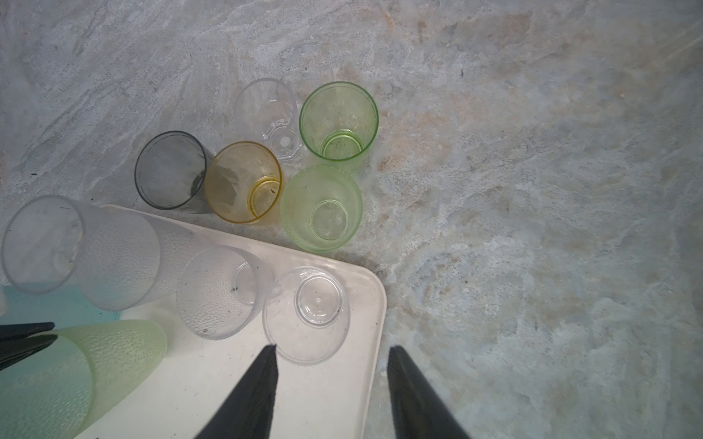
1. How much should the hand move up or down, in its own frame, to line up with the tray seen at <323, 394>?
Down: 7.4 inches.
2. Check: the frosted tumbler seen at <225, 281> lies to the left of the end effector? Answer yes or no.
Yes.
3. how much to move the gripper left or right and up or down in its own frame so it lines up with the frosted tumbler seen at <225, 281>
Left: 3.5 inches, down: 2.0 inches.
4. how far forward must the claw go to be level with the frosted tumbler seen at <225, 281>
About 4.1 inches.
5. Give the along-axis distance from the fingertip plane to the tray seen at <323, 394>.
About 3.8 inches.
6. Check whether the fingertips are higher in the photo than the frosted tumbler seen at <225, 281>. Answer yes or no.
No.
